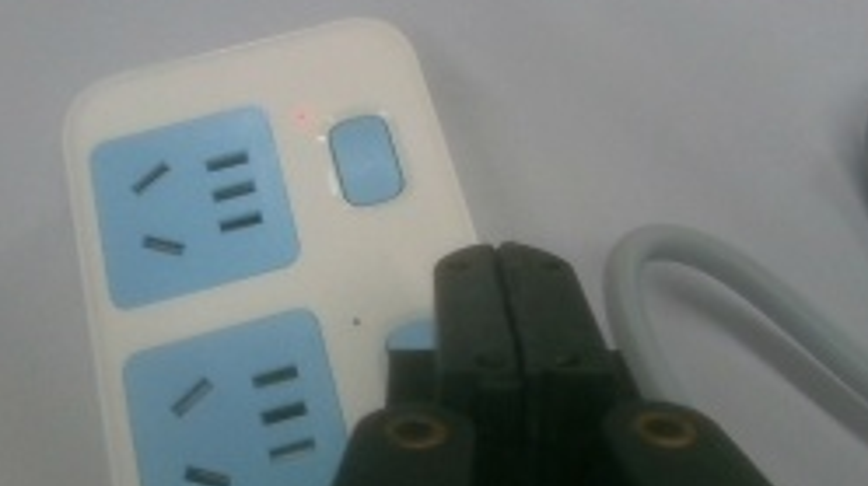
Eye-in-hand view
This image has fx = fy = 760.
To grasp the blue switch at (372, 176), what opening width is needed in millimeters?
-> 11 millimetres
